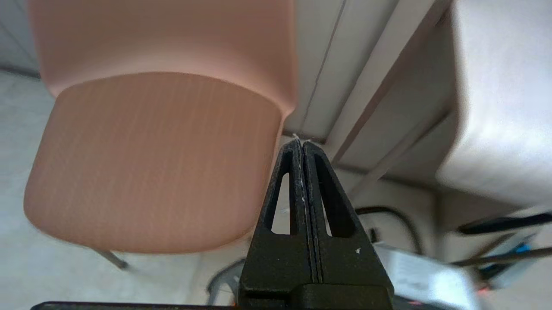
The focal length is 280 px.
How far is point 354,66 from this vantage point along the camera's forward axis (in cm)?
75.1

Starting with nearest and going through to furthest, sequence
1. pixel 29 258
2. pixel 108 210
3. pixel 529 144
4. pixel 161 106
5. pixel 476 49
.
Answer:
pixel 529 144, pixel 476 49, pixel 108 210, pixel 161 106, pixel 29 258

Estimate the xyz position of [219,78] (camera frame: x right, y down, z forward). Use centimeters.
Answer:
(-12.9, -18.0, 65.1)

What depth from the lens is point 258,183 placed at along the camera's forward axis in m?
0.55

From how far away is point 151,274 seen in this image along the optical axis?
3.010 ft

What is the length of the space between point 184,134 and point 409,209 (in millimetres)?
920

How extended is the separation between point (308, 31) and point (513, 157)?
0.54 m

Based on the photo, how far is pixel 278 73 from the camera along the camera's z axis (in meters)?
0.62

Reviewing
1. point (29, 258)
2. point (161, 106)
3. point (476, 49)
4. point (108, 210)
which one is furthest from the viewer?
point (29, 258)

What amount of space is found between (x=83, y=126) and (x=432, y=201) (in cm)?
118.4

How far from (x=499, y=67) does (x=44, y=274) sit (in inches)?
49.20

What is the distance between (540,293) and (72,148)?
1.43 meters

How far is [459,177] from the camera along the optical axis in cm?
28.5

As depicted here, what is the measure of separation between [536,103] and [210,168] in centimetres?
48.4

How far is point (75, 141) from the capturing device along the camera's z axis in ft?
1.83

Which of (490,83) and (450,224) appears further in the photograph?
(450,224)

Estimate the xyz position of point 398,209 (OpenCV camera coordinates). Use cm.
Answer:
(48.1, 20.7, 110.2)

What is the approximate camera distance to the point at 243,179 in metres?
0.55

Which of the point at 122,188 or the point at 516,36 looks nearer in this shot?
the point at 516,36

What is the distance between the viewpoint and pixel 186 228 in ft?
1.65

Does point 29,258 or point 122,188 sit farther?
point 29,258

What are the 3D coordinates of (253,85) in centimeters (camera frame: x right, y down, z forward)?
(-5.2, -17.2, 67.8)

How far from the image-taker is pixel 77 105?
597mm
